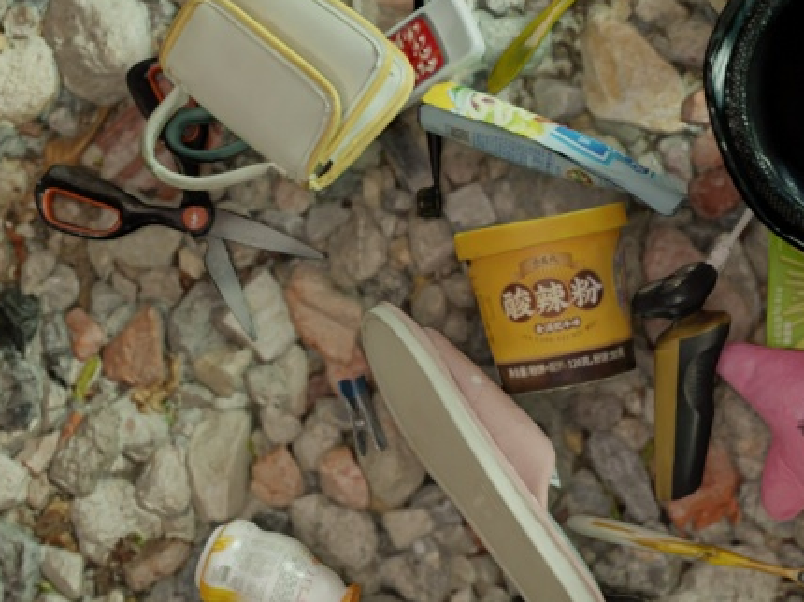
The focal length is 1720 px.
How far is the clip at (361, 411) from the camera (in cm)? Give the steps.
Edge pixels: (351, 376), (373, 451)
Real span across the line of sight: about 5.5 cm
Apparent span = sqrt((373 - 351)^2 + (451 - 376)^2) = 78 px
Distance from the camera = focal length * real span / apparent span = 1720 * 5.5 / 78 = 121.3 cm
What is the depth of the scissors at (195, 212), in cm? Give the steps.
Edge pixels: (51, 166), (257, 339)
Real span across the line of sight: about 19.7 cm
Apparent span = sqrt((257 - 51)^2 + (339 - 166)^2) = 269 px
Distance from the camera = focal length * real span / apparent span = 1720 * 19.7 / 269 = 126.0 cm
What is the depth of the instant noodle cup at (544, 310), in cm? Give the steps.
Edge pixels: (455, 254), (626, 221)
Real span across the line of sight: about 11.8 cm
Apparent span = sqrt((626 - 455)^2 + (254 - 221)^2) = 174 px
Distance from the camera = focal length * real span / apparent span = 1720 * 11.8 / 174 = 116.6 cm
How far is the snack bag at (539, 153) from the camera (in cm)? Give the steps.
Edge pixels: (420, 99), (686, 199)
Real span across the line of sight: about 19.5 cm
Apparent span = sqrt((686 - 420)^2 + (199 - 99)^2) = 284 px
Distance from the camera = focal length * real span / apparent span = 1720 * 19.5 / 284 = 118.1 cm
